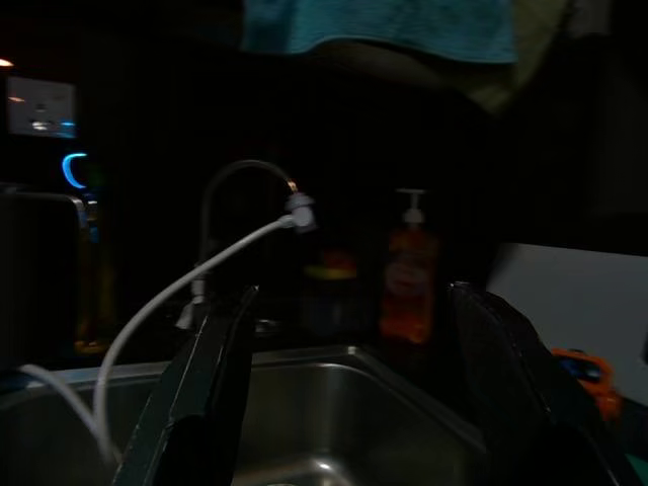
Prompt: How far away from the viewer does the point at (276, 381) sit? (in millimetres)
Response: 654

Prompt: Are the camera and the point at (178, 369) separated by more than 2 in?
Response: Yes

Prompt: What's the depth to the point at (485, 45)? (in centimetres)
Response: 52

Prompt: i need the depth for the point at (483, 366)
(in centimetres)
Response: 9

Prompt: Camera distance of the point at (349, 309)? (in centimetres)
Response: 77

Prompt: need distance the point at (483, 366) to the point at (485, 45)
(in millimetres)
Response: 532

